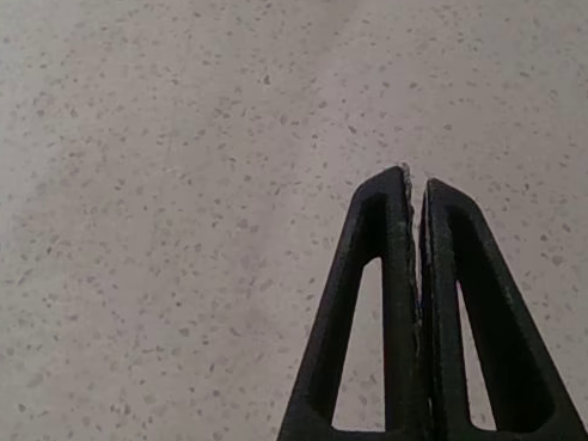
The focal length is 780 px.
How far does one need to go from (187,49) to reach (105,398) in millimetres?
170

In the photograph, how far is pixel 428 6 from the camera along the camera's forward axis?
383 mm

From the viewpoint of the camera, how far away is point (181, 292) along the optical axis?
1.028 feet

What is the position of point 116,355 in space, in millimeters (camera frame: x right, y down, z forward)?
(-68, 52, 302)

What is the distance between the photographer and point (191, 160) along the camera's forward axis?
344mm

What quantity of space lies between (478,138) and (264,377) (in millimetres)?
142

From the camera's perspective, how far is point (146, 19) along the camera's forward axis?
385mm

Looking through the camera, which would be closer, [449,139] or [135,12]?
[449,139]

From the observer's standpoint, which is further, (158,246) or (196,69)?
(196,69)

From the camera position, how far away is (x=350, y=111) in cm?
35.3

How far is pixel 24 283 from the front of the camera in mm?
319

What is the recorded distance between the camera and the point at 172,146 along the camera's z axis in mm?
347

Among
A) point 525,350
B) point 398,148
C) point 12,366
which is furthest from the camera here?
point 398,148

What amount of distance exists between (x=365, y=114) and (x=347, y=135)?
15 millimetres

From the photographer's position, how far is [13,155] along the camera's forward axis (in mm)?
349

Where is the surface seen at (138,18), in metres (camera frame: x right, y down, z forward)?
(-0.076, -0.099, 0.386)

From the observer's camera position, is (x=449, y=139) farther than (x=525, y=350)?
Yes

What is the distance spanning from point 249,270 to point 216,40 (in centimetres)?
12.5

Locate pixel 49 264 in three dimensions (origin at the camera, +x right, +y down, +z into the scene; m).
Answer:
(-0.100, 0.018, 0.322)

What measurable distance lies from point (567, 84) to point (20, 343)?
0.263m

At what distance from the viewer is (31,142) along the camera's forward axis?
352 mm

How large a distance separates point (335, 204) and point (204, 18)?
0.124 m

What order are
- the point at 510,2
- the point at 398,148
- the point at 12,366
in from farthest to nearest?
the point at 510,2
the point at 398,148
the point at 12,366
